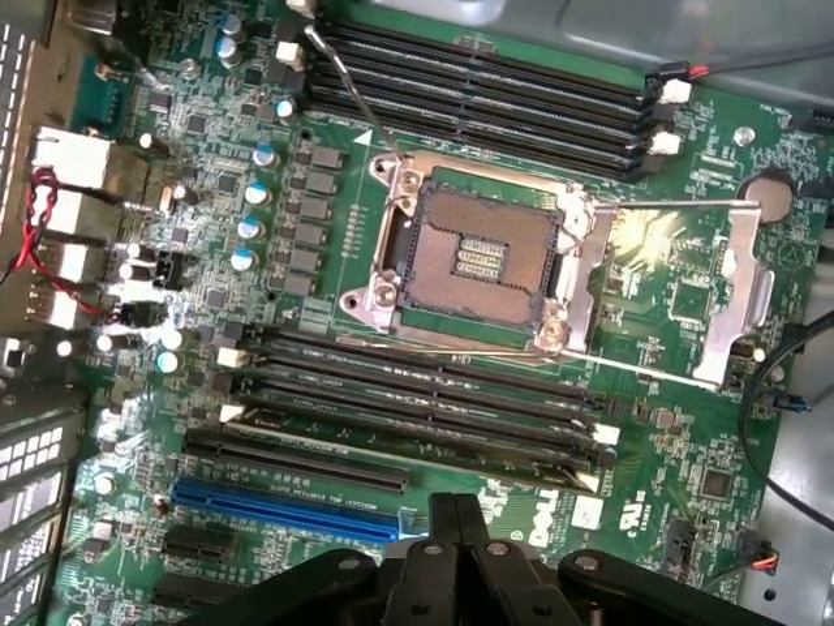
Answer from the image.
How far should the jaws open to grab the empty processor socket at pixel (473,254) (inches)? ~2 inches
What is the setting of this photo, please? Inside an open computer case
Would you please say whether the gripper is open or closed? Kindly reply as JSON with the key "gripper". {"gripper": "closed"}
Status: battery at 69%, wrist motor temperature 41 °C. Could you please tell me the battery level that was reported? The battery level was reported as 69%.
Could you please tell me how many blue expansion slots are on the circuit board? One
